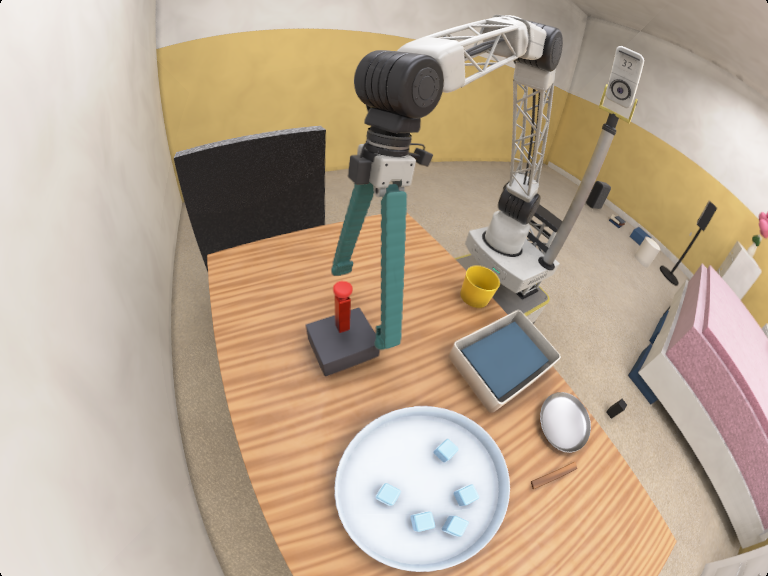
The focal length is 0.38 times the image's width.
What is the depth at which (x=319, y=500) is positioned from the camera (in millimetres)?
367

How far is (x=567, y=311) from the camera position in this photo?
5.981 feet

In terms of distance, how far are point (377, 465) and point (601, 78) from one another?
19.186 ft

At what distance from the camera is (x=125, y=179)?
0.96 meters

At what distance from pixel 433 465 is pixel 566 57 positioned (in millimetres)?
5715

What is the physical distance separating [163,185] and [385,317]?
7.400 ft

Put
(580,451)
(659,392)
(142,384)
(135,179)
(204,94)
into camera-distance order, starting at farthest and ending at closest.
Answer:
(204,94)
(659,392)
(135,179)
(142,384)
(580,451)

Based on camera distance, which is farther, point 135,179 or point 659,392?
point 659,392

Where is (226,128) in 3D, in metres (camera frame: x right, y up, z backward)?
(-1.441, 1.459, -2.083)

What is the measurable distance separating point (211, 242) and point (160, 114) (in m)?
1.98

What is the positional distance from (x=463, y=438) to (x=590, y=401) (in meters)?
1.43

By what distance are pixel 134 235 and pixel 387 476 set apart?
1.53 m

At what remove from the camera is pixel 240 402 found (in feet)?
1.53

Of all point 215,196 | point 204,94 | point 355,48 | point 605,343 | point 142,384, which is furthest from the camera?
point 355,48

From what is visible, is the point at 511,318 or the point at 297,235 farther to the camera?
the point at 297,235

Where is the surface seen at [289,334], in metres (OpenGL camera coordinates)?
(-0.202, -0.100, -0.590)

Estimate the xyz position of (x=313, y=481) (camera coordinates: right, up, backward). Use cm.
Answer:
(-11.5, -31.6, -38.8)

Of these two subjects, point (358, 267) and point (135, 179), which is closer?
point (358, 267)

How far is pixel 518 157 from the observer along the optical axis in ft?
13.91

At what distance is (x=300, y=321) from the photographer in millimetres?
617

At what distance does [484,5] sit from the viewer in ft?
6.82

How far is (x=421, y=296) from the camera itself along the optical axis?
0.71 m

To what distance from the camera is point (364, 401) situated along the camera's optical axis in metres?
0.51
